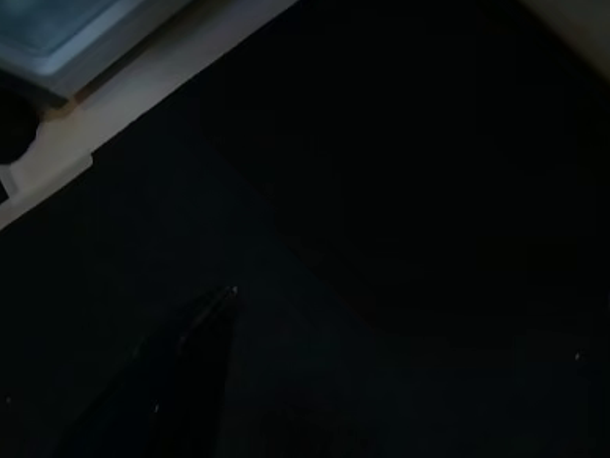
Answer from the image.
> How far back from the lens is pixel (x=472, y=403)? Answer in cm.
~27.4 cm
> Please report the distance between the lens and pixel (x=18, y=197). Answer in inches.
~16.3 in
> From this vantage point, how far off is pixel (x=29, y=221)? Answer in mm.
~404 mm
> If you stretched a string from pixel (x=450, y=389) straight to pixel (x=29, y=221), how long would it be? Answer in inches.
~10.6 in
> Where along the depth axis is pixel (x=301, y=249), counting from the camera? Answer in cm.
~33.2 cm
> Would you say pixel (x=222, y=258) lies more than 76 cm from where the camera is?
no
